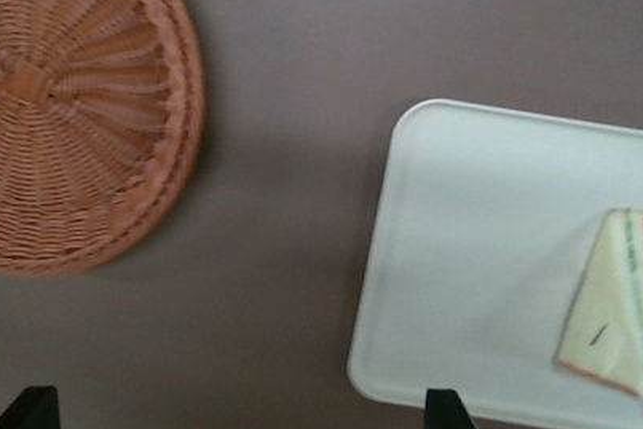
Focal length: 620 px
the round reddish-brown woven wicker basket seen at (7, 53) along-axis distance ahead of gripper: 34.2 centimeters
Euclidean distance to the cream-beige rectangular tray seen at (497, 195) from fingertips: 38.0 centimeters
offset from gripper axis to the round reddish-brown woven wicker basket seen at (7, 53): 20.9 centimeters left; 10.9 centimeters up
